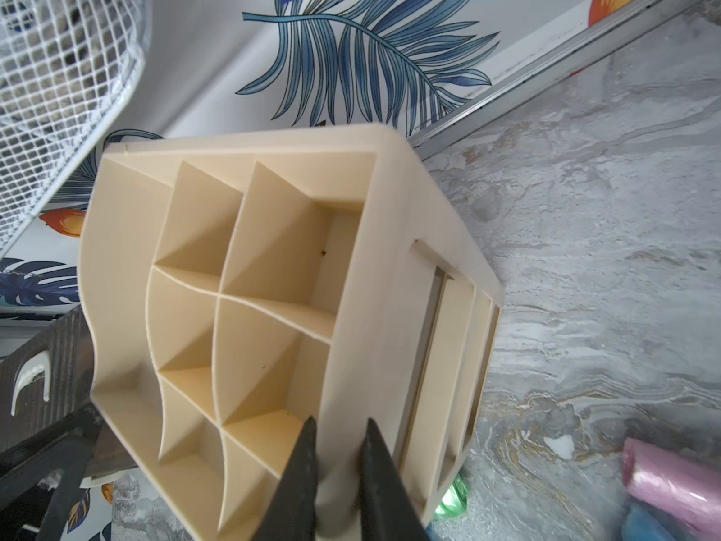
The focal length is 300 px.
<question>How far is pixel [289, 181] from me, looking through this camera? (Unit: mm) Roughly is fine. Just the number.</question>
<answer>124</answer>
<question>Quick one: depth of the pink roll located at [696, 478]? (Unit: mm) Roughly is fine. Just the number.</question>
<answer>226</answer>
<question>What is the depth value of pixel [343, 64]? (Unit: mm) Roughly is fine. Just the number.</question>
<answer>313</answer>
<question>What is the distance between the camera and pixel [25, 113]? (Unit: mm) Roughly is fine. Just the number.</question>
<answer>128</answer>
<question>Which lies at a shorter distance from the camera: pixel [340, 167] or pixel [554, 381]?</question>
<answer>pixel [340, 167]</answer>
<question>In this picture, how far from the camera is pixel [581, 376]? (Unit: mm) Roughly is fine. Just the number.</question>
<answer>283</answer>
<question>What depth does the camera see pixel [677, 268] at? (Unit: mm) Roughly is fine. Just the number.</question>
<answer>267</answer>
